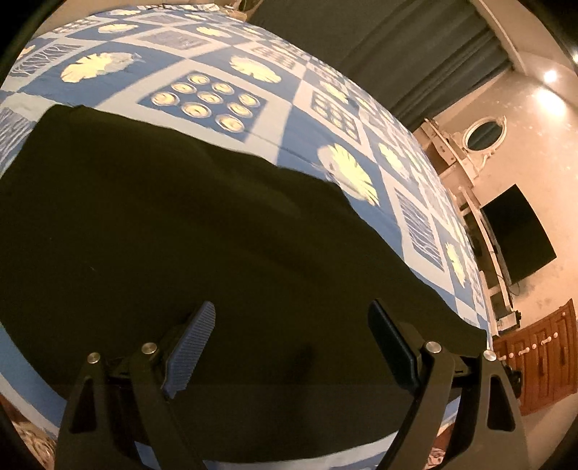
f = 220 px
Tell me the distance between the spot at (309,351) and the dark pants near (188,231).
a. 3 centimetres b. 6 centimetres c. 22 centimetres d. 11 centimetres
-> d. 11 centimetres
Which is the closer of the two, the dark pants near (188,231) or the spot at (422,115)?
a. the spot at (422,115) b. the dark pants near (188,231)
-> b. the dark pants near (188,231)
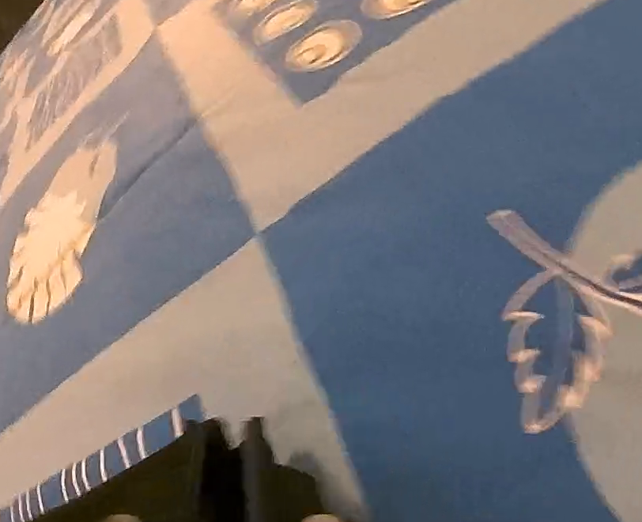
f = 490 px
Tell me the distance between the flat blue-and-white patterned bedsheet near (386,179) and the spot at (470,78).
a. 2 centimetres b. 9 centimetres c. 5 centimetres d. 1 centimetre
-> c. 5 centimetres
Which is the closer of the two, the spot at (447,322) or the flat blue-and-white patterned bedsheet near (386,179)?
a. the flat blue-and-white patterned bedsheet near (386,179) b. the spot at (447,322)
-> b. the spot at (447,322)
